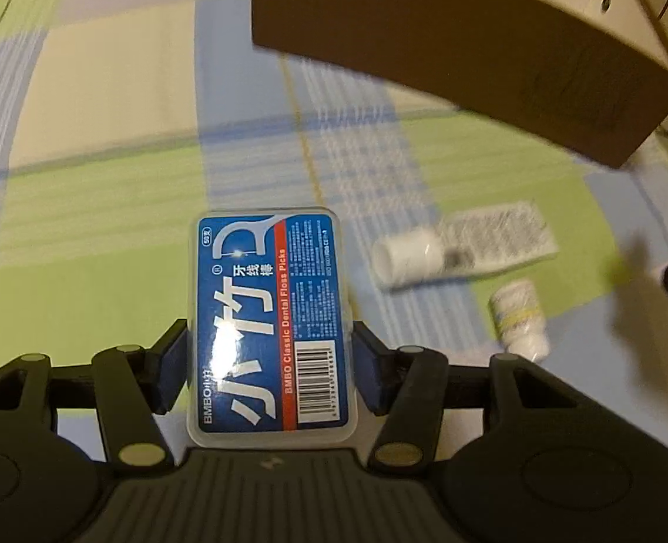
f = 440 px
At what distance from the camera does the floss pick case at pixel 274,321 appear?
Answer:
5 in.
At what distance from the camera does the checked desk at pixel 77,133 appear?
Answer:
10 in.
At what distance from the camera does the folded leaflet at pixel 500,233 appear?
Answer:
11 in.
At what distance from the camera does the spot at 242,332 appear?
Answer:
5 in.
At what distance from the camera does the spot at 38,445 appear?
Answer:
2 in.
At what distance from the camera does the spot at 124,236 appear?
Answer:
10 in.
